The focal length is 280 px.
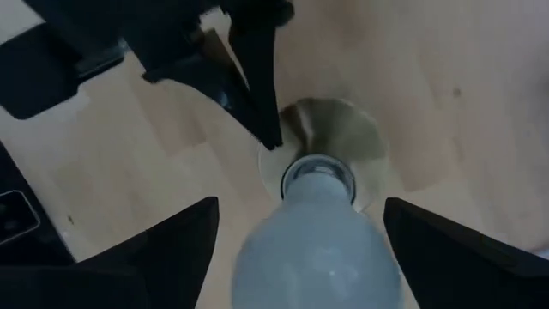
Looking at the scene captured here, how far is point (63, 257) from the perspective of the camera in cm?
30.0

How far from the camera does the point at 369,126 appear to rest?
21.4 centimetres

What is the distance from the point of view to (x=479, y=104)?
196 millimetres

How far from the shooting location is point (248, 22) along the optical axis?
4.71 inches

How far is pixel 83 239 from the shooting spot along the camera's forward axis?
29.0 centimetres

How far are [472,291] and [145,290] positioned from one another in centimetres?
7.3

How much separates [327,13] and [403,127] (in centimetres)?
10.1

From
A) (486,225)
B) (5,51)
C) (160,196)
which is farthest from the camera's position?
(160,196)

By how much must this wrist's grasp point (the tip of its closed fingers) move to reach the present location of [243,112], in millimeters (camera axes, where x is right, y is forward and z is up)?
(-28, 39, 41)

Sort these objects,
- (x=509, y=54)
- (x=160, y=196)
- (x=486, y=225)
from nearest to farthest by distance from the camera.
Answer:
(x=509, y=54) → (x=486, y=225) → (x=160, y=196)

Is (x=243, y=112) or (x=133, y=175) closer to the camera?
(x=243, y=112)

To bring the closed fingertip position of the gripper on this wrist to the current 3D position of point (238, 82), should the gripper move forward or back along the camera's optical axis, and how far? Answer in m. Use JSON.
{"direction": "forward", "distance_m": 0.037}

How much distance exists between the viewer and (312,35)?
0.206m

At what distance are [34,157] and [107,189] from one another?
8.5cm

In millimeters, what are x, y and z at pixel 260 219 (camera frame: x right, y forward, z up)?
(-15, 248, -56)

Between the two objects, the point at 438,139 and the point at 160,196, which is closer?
the point at 438,139

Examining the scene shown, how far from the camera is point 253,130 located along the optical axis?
156 millimetres

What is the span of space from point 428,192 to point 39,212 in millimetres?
370

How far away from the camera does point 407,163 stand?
0.214m

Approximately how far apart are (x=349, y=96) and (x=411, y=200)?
0.313 ft

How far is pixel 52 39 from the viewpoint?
0.106 meters

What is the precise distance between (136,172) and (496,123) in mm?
296

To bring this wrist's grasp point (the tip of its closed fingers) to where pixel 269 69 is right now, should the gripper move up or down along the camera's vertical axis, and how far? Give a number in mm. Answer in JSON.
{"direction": "up", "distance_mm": 60}

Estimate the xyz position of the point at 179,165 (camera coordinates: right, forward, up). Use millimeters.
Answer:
(-87, 250, -8)

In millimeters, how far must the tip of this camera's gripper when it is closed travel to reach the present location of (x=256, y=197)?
139

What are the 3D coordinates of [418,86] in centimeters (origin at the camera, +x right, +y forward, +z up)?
(10.2, 20.1, 5.0)

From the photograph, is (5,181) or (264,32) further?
(5,181)
